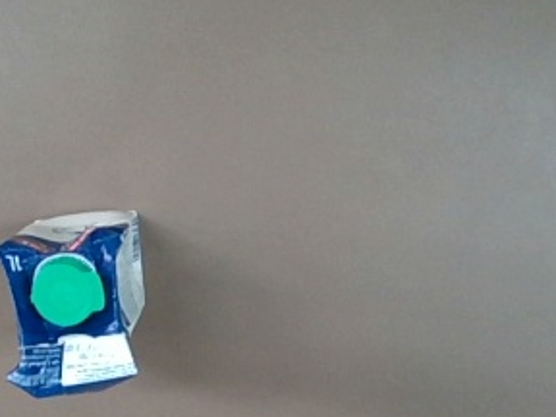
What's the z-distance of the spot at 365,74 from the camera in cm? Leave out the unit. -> 55
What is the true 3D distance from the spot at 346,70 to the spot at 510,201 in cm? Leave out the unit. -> 15
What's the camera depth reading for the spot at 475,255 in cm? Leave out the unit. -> 57
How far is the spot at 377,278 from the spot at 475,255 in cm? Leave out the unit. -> 7
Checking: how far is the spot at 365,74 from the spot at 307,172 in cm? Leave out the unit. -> 8
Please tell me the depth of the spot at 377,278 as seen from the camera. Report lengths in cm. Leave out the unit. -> 56
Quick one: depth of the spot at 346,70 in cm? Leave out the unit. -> 55
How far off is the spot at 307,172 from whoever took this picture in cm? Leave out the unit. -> 55
